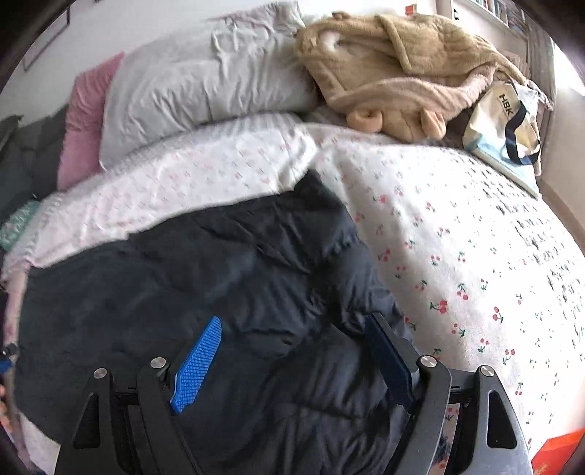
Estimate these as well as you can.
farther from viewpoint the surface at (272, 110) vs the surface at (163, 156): The surface at (272, 110)
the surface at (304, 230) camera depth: 8 in
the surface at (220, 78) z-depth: 19 in
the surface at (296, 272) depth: 7 in
